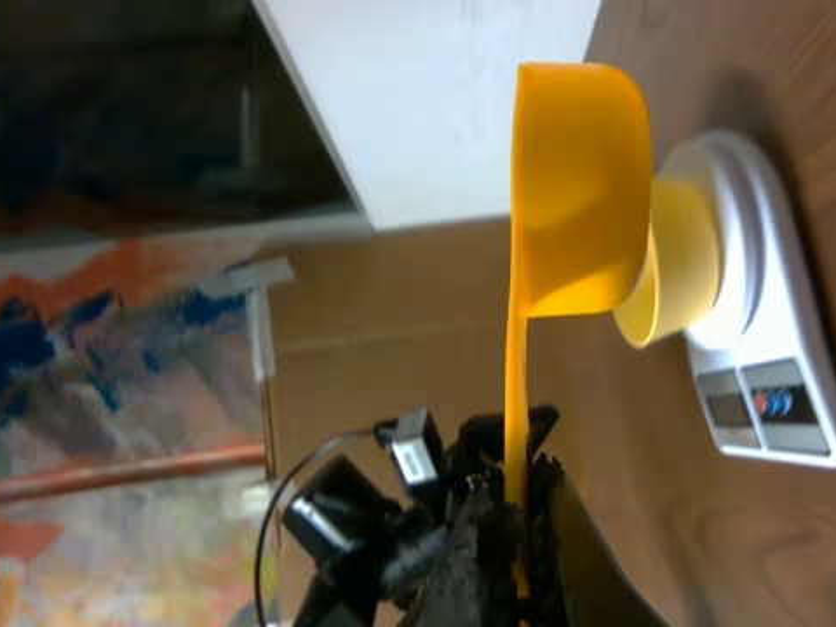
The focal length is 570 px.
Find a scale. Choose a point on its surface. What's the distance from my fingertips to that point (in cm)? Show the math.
Where the fingertips would meet: at (503, 518), depth ≈ 9.5 cm
Scale: at (760, 354), depth ≈ 34.8 cm
Ahead = object depth − fingertip depth = 34.8 − 9.5 = 25.3 cm
Right of the fingertips ≈ 15.8 cm
Down from the fingertips ≈ -0.8 cm
Total distance = √(ahead² + right² + down²) = √(25.3² + 15.8² + (-0.8)²) = 29.8 cm
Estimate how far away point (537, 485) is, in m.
0.085
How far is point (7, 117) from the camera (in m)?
1.201
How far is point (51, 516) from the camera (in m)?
1.050
